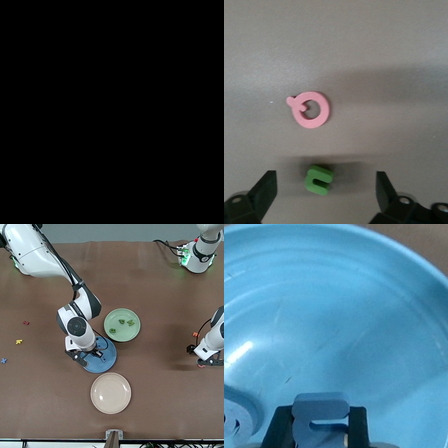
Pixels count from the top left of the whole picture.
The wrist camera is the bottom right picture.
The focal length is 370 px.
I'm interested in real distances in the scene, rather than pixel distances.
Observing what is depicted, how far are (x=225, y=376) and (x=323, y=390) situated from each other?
5.2 centimetres

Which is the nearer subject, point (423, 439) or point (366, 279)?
point (366, 279)

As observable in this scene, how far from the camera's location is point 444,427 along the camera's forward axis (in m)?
0.19

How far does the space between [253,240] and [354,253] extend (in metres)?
0.05

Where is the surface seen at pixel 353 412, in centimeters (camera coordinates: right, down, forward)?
(0.7, 3.1, 15.6)

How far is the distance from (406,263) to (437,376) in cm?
6.3

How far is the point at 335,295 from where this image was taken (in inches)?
7.15

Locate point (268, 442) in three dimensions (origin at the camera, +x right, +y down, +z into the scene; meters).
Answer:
(-0.024, 0.037, 0.135)

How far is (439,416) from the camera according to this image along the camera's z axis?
192 mm

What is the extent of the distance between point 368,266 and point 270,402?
0.291ft

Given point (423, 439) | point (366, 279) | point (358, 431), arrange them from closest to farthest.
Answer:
point (358, 431)
point (366, 279)
point (423, 439)

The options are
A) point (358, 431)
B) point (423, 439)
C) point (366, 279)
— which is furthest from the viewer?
point (423, 439)

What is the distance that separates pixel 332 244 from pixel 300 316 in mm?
41

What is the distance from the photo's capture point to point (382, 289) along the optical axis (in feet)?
0.58

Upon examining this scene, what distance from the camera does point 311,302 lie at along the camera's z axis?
0.18 m

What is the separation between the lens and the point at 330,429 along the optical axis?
0.15 metres

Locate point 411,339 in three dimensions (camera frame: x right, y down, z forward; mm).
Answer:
(38, 2, 184)

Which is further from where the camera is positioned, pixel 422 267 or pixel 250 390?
pixel 250 390

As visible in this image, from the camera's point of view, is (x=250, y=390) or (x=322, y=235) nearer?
(x=322, y=235)

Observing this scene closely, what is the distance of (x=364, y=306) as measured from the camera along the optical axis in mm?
182

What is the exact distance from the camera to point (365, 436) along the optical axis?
0.14 metres

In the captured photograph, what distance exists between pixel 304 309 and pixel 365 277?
0.04 meters

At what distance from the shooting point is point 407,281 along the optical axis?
16.8 centimetres
